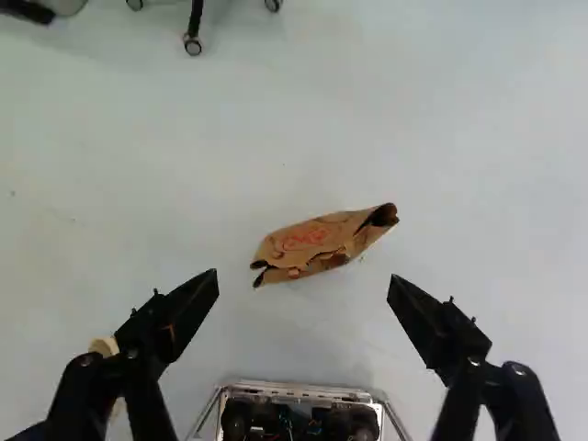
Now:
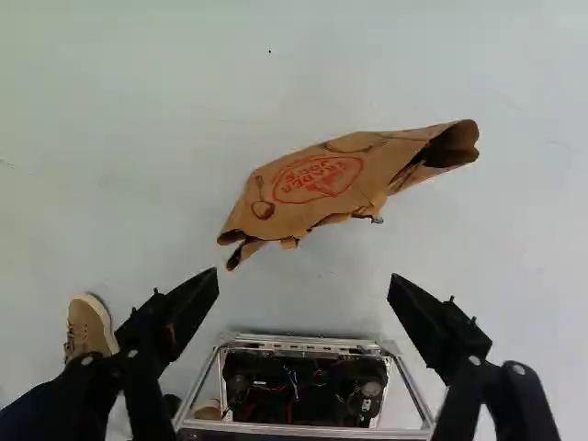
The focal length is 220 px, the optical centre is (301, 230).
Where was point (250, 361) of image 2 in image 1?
[249, 405]
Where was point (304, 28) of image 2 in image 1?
[305, 153]
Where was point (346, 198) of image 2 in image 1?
[330, 245]
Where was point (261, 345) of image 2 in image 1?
[260, 391]
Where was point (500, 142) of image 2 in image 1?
[441, 221]
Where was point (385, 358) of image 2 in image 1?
[375, 406]
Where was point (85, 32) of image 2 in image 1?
[167, 146]
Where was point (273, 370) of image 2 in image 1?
[270, 415]
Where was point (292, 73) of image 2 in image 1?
[297, 176]
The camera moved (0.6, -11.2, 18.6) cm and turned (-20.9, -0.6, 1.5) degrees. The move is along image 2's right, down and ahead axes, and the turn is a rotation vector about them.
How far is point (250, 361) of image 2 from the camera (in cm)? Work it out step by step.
Same point in image 1: (249, 405)
Lens distortion: small
Without the rotation = (249, 405) rotated by (20.9, 0.6, -1.5) degrees = (263, 301)
Parallax in y = 301 − 361 = -60 px
Pixels from centre = 301 − 230 = 71 px
Depth = (focal length × move down − pixels from centre × move ahead) / parallax = (220 × (-11.2) − 71 × 18.6) / (-60) = (-2464 − 1320.6) / (-60) = -3784.6 / (-60) = 63.1 cm
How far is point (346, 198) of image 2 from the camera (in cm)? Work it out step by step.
Same point in image 1: (330, 245)
Lens distortion: small
Without the rotation = (330, 245) rotated by (20.9, 0.6, -1.5) degrees = (333, 162)
Parallax in y = 162 − 198 = -36 px
Pixels from centre = 162 − 230 = -68 px
Depth = (focal length × move down − pixels from centre × move ahead) / parallax = (220 × (-11.2) − (-68) × 18.6) / (-36) = (-2464 − (-1264.8)) / (-36) = -1199.2 / (-36) = 33.3 cm
